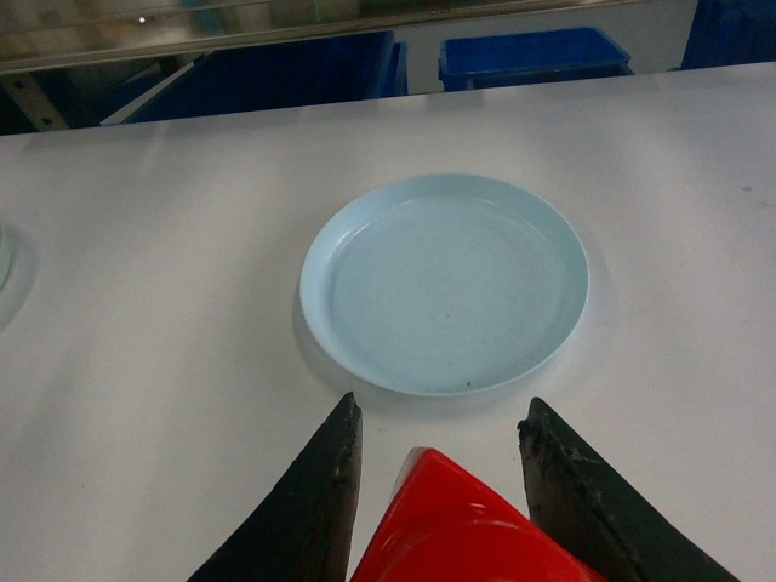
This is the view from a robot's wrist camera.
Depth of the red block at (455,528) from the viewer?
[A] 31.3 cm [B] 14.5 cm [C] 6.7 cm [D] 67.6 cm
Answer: C
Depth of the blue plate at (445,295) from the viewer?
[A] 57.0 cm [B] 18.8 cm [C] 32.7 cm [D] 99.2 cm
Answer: C
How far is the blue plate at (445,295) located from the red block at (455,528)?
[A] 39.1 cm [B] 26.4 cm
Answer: B
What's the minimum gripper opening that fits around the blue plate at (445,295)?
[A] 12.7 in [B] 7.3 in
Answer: B
